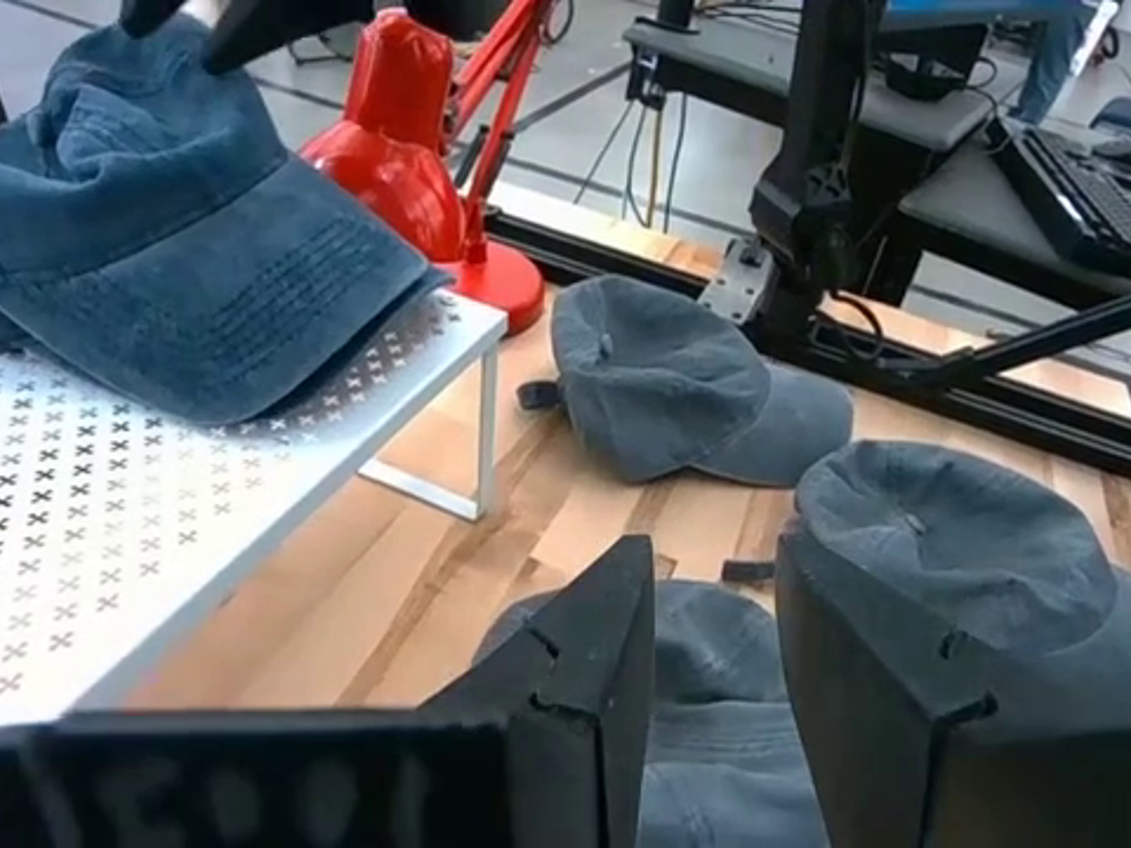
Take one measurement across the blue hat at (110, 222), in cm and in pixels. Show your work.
True size ≈ 16.3 cm
Edges: (14, 122), (280, 399)
Size in pixels = √((280 - 14)² + (399 - 122)²) = 384 px
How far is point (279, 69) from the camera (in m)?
3.44
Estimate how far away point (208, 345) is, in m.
0.30
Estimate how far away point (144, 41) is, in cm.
31.7
